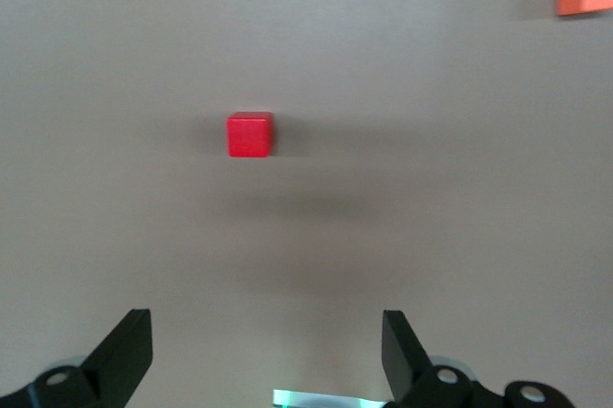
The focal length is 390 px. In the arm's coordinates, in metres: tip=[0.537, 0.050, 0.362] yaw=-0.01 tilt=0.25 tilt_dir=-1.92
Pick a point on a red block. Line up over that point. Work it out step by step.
Red block: at (250, 135)
Where the gripper would land: (308, 128)
Error right in the picture ≈ -0.066 m
Error up in the picture ≈ 0.002 m
Picture right, in the arm's axes = (cos(yaw), sin(yaw)) = (cos(-0.01), sin(-0.01)) = (1.000, -0.010)
Picture up, in the arm's axes = (-sin(yaw), cos(yaw)) = (0.010, 1.000)
Move = error right × picture right + error up × picture up = -0.066 × (1.000, -0.010) + 0.002 × (0.010, 1.000) = (-0.066, 0.003) m
New position = tip + move = (0.537, 0.050) + (-0.066, 0.003) = (0.471, 0.053) m
Distance to move = √((-0.066)² + 0.003²) = 0.066 m
Lined up already (within 0.02 m)? 0.066 ≥ 0.02, so no
